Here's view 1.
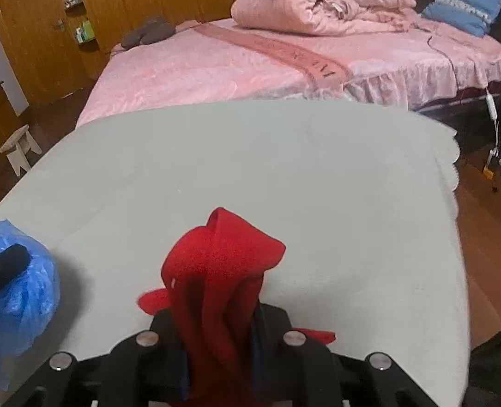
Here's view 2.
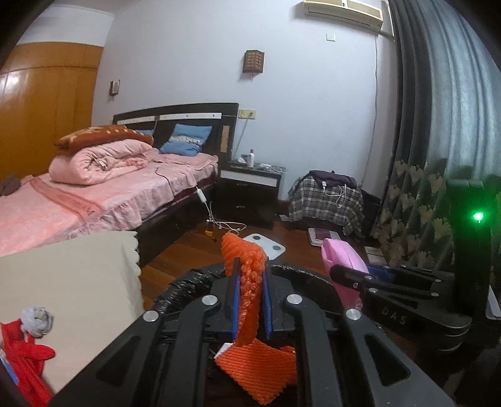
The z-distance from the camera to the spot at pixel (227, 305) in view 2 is 0.08 metres.
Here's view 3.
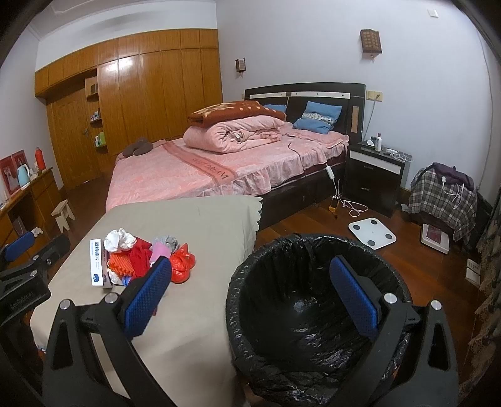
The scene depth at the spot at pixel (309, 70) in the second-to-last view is 1.33 metres.
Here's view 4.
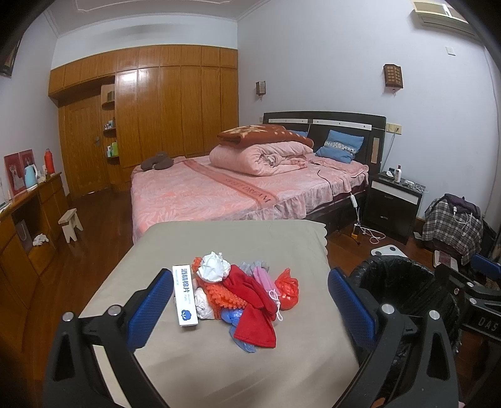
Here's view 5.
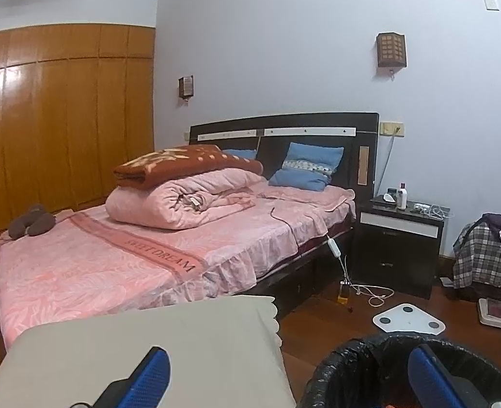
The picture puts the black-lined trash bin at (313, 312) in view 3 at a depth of 0.39 metres.
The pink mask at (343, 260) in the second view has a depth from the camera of 0.17 metres.
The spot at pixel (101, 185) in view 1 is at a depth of 0.28 metres.
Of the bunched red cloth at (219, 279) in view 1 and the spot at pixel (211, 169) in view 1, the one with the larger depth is the spot at pixel (211, 169) in view 1.
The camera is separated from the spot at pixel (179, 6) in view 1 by 2.41 metres.
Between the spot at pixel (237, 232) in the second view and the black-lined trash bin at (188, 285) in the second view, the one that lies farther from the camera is the spot at pixel (237, 232) in the second view.
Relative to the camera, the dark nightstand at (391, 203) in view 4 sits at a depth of 1.26 metres.
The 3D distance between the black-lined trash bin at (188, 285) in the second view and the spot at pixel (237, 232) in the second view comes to 1.22 metres.
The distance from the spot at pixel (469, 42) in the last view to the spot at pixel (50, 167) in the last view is 3.76 metres.
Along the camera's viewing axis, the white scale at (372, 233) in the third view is 1.09 metres out.
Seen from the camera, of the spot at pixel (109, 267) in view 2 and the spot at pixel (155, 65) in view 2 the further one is the spot at pixel (155, 65) in view 2.
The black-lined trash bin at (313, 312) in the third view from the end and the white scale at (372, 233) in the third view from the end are 0.97 metres apart.
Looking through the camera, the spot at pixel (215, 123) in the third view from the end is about 1.22 metres away.
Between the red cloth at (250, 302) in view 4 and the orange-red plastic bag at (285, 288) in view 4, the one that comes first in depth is the red cloth.
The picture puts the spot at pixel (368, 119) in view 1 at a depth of 0.30 metres.
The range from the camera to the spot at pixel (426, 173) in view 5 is 1.62 metres.
